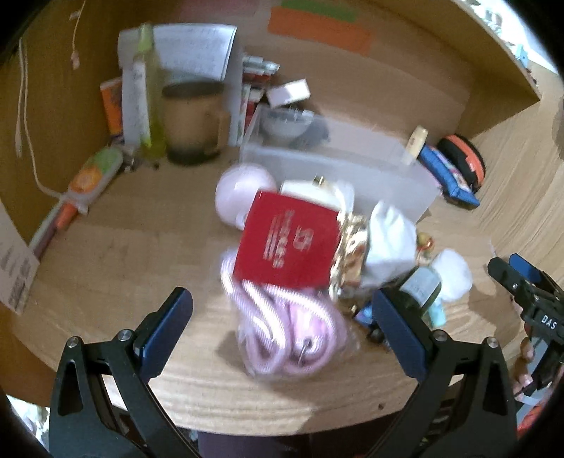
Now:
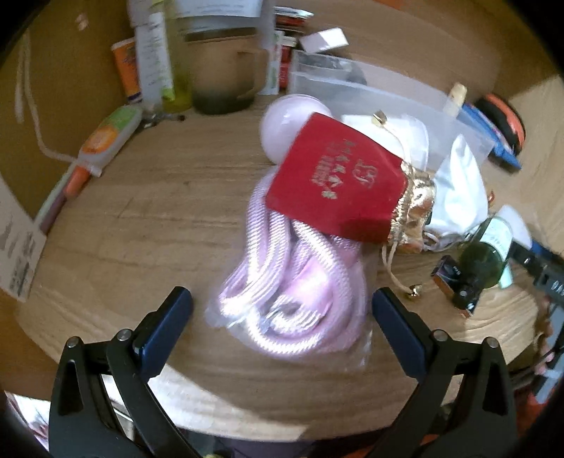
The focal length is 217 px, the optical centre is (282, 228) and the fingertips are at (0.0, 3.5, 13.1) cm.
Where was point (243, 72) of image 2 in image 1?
[209, 132]
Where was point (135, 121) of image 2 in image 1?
[116, 165]
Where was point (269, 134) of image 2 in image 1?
[222, 200]
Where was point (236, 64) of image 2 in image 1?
[203, 124]
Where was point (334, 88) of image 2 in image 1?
[278, 158]
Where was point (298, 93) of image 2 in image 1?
[249, 162]
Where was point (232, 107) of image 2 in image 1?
[200, 160]
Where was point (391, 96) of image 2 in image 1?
[332, 161]
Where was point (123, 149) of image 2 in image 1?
[106, 191]
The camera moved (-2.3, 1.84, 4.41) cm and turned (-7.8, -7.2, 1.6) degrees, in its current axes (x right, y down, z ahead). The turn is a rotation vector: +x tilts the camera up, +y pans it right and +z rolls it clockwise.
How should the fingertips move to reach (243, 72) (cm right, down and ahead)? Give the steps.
Match in image 1: (209, 132)
Lens distortion: too large to triangulate
Depth by eye ≈ 19.8 cm
Right of the camera ≈ -4.5 cm
Down from the camera ≈ -17.7 cm
From the fingertips = (right, down, depth) - fingertips = (-4.5, -17.7, 19.8) - (0.0, 3.5, 13.1) = (-4.5, -21.2, 6.7) cm
Between the fingers? no
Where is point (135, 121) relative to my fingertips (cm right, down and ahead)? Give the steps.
Match in image 1: (116, 165)
Lens distortion: too large to triangulate
Depth by eye ≈ 20.4 cm
Right of the camera ≈ -18.7 cm
Down from the camera ≈ -13.6 cm
From the fingertips = (right, down, depth) - fingertips = (-18.7, -13.6, 20.4) - (0.0, 3.5, 13.1) = (-18.7, -17.1, 7.3) cm
Between the fingers? no
